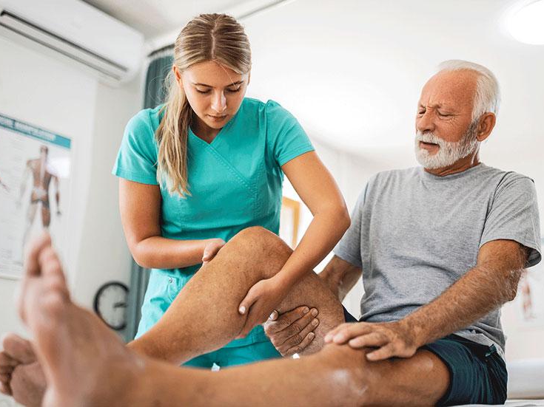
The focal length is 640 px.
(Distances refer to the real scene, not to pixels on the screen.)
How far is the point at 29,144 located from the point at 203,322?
2.14 m

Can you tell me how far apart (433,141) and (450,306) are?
610 mm

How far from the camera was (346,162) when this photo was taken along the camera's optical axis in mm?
5203

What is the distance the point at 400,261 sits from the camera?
1.58 metres

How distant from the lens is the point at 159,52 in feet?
11.2

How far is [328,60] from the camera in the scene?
373 centimetres

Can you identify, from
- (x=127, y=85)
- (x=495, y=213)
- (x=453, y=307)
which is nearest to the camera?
(x=453, y=307)

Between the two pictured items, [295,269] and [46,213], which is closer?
[295,269]

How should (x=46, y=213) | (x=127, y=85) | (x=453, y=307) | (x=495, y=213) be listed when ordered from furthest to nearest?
(x=127, y=85)
(x=46, y=213)
(x=495, y=213)
(x=453, y=307)

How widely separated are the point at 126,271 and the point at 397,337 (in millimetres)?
2548

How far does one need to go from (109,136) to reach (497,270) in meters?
2.55

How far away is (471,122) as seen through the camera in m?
1.71

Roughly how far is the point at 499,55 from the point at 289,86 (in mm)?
1279

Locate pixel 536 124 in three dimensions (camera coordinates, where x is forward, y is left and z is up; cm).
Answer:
(445, -186, 56)

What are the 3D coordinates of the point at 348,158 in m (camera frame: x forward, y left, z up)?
(5.22, -0.62, 0.37)

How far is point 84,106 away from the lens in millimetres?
3279

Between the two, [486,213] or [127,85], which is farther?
[127,85]

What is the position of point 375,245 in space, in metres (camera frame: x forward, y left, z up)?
(1.65, -0.27, -0.11)

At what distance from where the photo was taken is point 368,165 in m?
5.37

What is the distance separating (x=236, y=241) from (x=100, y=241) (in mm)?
2221

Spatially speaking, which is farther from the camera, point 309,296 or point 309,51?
point 309,51

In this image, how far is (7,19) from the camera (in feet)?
9.12

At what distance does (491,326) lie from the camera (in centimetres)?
146
